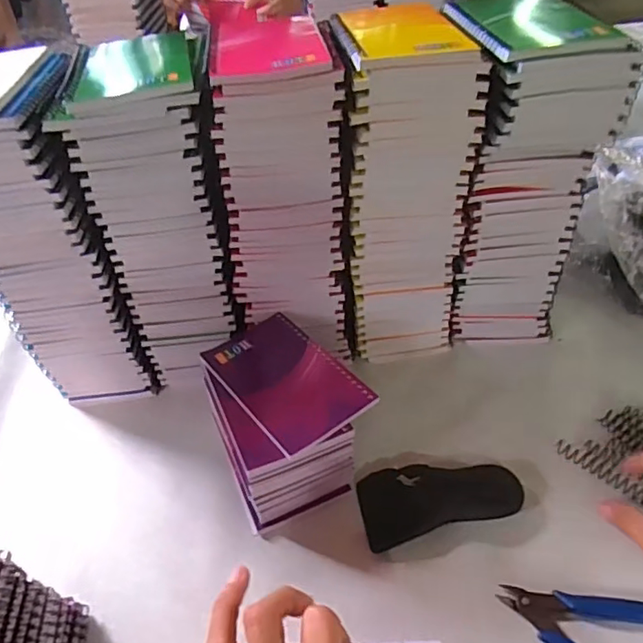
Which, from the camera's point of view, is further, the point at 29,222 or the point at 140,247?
the point at 140,247

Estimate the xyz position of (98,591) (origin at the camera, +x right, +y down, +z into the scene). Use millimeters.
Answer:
(-160, 194, 390)

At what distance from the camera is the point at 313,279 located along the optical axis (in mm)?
459

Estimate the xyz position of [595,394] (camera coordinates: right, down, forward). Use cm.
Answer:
(24.5, 6.6, 48.7)

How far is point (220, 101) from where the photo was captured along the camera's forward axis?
14.24 inches

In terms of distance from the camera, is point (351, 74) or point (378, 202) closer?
point (351, 74)

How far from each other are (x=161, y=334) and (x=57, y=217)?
5.51 inches

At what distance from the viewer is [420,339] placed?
529 millimetres

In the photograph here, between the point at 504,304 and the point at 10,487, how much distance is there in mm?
461

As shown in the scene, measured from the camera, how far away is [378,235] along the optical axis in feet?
1.449

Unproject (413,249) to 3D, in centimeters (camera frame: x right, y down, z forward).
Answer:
(7.7, -6.0, 45.4)

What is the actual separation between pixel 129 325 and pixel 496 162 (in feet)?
1.085

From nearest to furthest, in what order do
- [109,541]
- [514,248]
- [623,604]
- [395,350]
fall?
[623,604] → [109,541] → [514,248] → [395,350]

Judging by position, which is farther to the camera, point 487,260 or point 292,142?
point 487,260

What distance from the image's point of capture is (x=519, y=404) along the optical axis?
488 mm

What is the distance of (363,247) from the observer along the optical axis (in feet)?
1.472

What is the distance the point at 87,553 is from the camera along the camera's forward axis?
16.15 inches

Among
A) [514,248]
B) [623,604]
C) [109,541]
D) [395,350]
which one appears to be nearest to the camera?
[623,604]

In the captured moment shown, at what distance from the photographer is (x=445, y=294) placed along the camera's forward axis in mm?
492

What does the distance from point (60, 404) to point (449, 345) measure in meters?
0.382

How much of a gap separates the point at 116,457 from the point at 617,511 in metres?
0.404

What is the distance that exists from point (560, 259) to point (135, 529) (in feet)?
1.372

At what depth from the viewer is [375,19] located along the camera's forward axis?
1.418 feet
